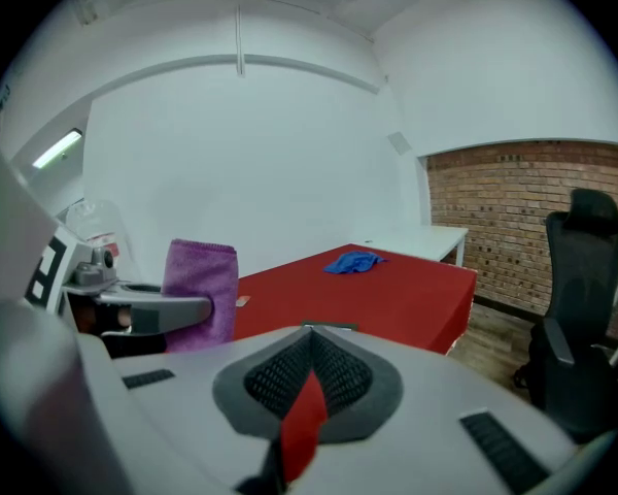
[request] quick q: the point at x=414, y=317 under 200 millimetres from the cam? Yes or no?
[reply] no
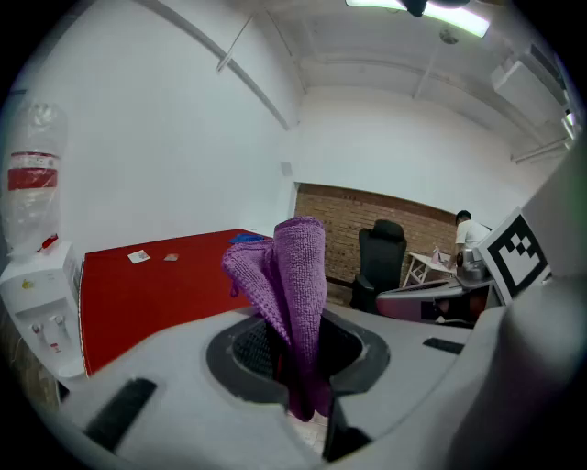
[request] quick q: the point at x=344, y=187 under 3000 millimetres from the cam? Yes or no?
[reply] yes
